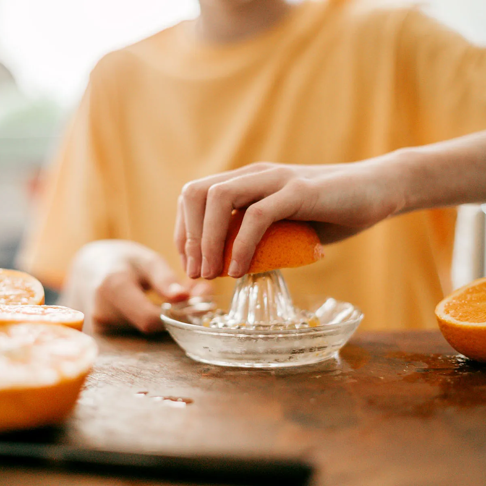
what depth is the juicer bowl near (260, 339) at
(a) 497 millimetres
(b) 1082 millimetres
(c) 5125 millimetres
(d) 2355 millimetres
a

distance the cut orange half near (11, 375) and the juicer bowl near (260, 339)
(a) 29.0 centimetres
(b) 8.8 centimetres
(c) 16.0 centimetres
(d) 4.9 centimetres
c

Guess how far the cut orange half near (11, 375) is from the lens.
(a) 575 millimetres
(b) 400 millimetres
b

